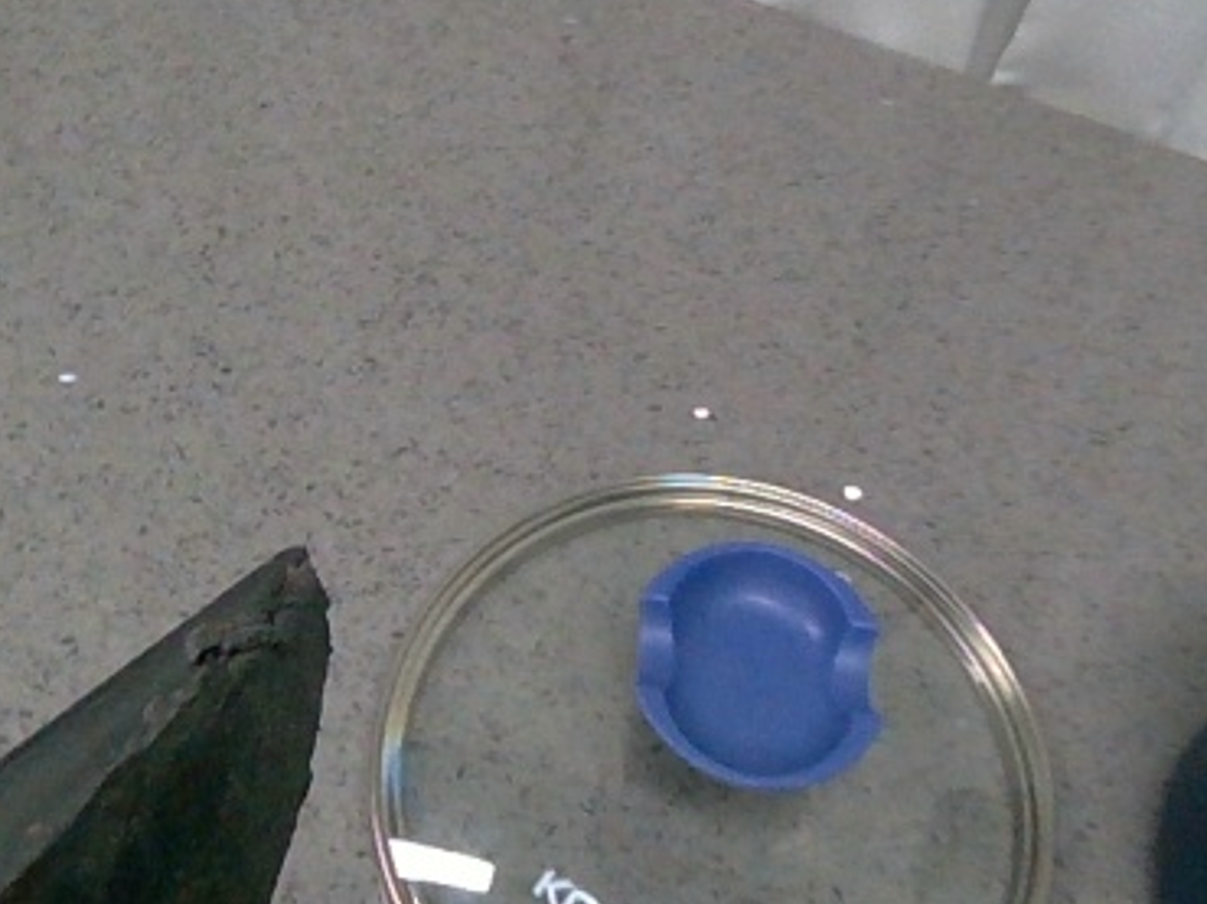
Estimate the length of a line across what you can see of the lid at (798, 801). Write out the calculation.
Physical size ~ 16.6 cm
Endpoints: (376, 801), (1048, 801)
Apparent size = 1048 - 376 = 672 px
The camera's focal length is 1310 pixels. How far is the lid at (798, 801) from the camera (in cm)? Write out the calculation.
Distance = focal length * physical size / apparent size = 1310 * 16.6 / 672 = 32.4 cm
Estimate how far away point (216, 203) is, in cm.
42.7
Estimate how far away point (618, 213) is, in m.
0.466
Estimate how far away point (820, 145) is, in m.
0.520
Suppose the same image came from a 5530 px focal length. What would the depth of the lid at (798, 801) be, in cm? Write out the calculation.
Distance = focal length * physical size / apparent size = 5530 * 16.6 / 672 = 136.6 cm
